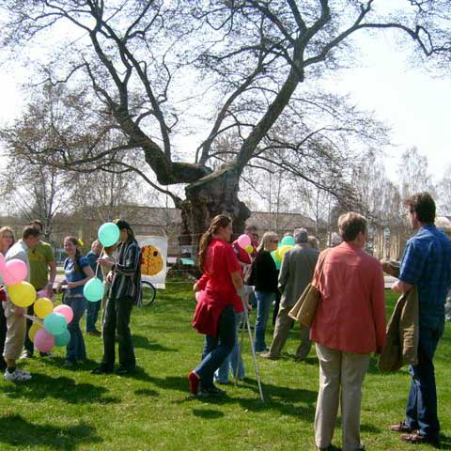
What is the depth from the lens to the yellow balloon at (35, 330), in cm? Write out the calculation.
Edges: (39, 323), (29, 339)
True size parallel to the image plane ≈ 21.6 cm
Apparent size = √((39 − 29)² + (339 − 323)²) = 19 px
Focal length ≈ 550 px
Distance = focal length × true size ÷ apparent size = 550 × 21.6 ÷ 19 = 625.3 cm
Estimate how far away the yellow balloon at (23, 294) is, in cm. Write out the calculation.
Edges: (6, 293), (36, 293)
True size parallel to the image plane ≈ 30.3 cm
Apparent size = 36 − 6 = 30 px
Distance = focal length × true size ÷ apparent size = 550 × 30.3 ÷ 30 = 555.5 cm
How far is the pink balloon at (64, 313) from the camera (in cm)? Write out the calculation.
Edges: (55, 307), (72, 320)
True size parallel to the image plane ≈ 24.7 cm
Apparent size = √((72 − 55)² + (320 − 307)²) = 21 px
Distance = focal length × true size ÷ apparent size = 550 × 24.7 ÷ 21 = 646.9 cm
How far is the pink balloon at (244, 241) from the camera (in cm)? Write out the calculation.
Edges: (238, 245), (249, 236)
True size parallel to the image plane ≈ 23.8 cm
Apparent size = √((249 − 238)² + (245 − 236)²) = 14 px
Distance = focal length × true size ÷ apparent size = 550 × 23.8 ÷ 14 = 935.0 cm
